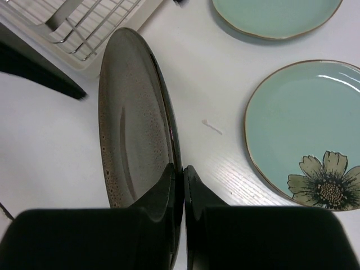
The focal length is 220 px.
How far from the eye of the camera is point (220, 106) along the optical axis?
32.4 centimetres

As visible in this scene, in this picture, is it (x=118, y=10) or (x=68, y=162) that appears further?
(x=118, y=10)

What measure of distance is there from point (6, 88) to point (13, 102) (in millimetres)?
34

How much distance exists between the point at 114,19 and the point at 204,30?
15.2 cm

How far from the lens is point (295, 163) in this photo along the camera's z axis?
28.9 centimetres

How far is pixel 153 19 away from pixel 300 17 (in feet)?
0.769

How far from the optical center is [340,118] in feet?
0.965

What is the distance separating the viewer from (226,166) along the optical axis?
12.01 inches

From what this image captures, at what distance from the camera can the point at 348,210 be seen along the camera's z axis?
0.261 m

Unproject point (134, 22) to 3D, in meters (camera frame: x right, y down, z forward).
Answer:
(-0.078, -0.180, 0.342)

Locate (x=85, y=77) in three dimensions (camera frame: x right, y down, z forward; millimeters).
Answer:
(-165, -100, 369)

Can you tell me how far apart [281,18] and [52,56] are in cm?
38.6

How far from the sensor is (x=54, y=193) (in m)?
0.333

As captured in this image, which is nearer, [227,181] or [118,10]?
[227,181]

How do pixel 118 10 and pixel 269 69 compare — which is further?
pixel 118 10

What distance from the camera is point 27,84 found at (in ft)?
1.257

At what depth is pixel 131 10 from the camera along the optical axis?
0.329m

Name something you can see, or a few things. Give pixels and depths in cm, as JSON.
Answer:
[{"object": "brown plate", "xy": [132, 118], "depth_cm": 21.1}]
